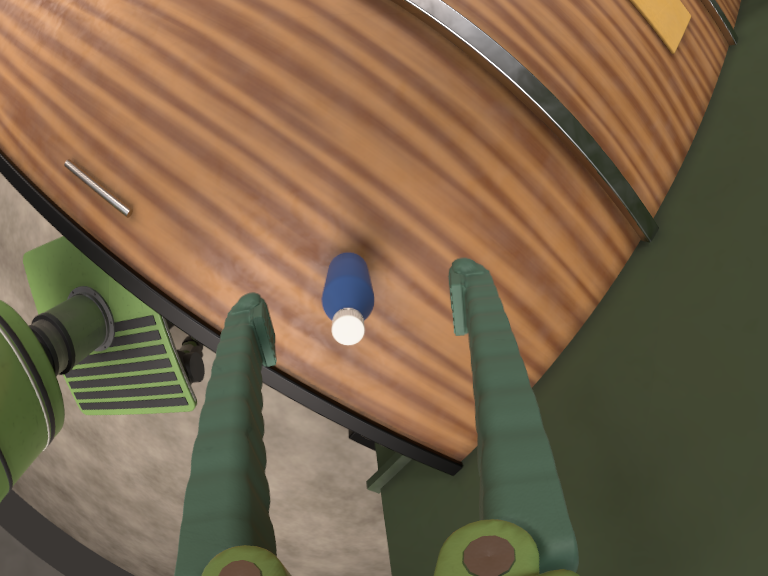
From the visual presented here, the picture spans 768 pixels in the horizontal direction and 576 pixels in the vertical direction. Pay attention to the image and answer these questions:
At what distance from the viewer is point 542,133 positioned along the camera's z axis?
1.595 ft

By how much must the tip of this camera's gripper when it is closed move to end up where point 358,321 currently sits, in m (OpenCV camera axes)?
(-0.006, 0.019, 0.078)

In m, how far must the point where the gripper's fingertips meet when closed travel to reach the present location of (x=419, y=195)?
0.312

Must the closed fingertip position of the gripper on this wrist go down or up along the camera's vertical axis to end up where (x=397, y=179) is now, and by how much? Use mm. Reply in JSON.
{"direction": "up", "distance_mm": 168}

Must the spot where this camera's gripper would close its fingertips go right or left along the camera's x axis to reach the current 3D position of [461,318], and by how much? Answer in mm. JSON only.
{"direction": "right", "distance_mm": 61}

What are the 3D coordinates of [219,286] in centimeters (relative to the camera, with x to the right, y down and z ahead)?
(-25.8, -0.2, 50.8)

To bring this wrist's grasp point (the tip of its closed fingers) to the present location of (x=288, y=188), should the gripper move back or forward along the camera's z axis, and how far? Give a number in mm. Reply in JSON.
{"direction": "forward", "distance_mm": 245}

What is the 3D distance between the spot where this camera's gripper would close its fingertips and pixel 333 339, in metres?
0.333

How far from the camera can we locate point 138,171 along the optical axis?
440 mm

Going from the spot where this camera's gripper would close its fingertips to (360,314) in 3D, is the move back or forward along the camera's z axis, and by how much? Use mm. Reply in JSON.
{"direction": "forward", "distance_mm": 95}

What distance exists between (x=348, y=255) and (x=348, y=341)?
0.196m

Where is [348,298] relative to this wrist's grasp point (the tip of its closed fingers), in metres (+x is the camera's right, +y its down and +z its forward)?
(-0.019, -0.001, 0.117)

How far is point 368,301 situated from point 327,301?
4.4 cm

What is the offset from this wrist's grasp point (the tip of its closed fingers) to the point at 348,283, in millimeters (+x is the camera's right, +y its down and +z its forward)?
(-21, -16, 137)

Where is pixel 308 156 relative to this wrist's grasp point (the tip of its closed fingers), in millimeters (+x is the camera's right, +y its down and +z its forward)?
(-91, -198, 235)

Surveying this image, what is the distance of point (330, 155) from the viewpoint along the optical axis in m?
0.470

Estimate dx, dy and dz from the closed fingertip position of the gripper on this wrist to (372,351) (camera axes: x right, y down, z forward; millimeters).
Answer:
(-2, 92, 331)

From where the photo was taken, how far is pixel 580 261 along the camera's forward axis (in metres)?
0.557

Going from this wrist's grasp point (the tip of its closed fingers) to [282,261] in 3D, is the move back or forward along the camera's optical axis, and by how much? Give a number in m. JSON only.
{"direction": "forward", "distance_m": 0.275}

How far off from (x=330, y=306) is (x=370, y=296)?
1.85 inches
